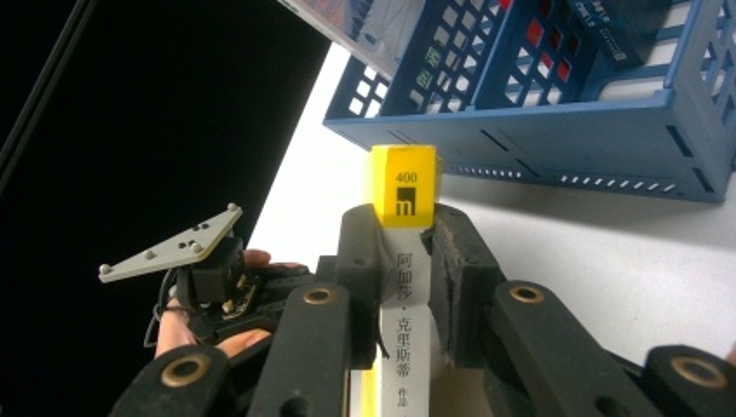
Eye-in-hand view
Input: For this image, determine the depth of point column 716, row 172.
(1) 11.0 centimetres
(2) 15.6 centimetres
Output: 2
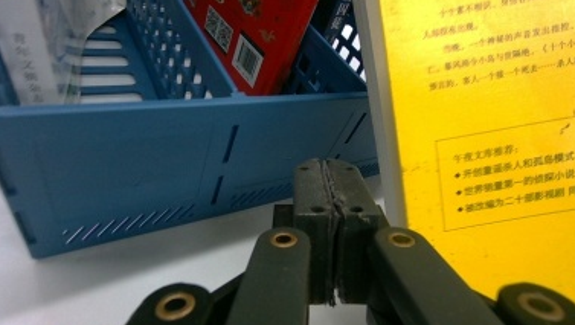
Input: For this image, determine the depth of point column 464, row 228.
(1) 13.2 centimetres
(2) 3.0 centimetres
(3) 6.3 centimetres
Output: 1
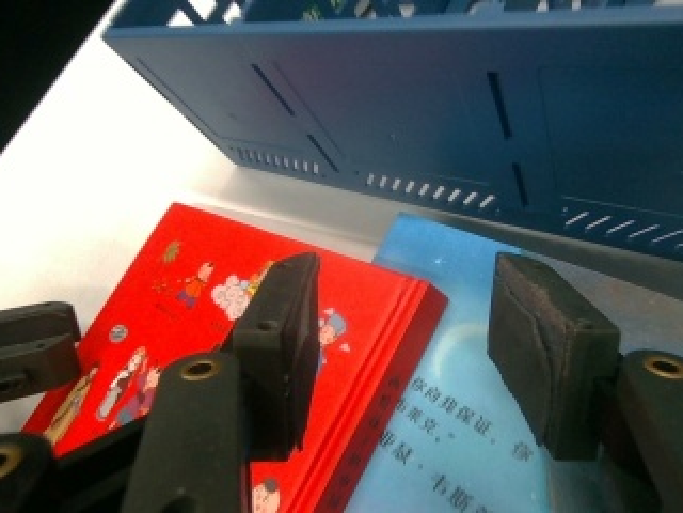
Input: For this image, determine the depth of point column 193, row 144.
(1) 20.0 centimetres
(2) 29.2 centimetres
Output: 2
